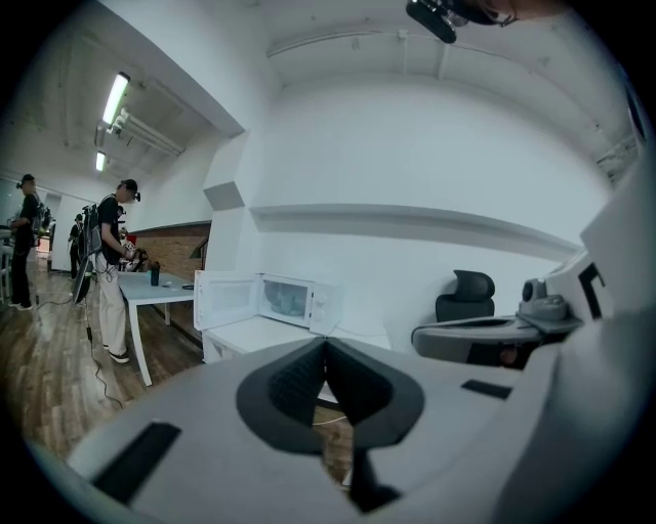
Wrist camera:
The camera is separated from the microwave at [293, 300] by 831 millimeters.
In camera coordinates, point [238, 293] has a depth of 686 millimeters.
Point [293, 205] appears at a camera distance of 972 millimeters.
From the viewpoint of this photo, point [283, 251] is 1128 millimeters away.
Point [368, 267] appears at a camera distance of 963 millimeters.
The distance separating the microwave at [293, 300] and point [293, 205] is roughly 607 millimeters.
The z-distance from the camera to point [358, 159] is 867 millimeters.
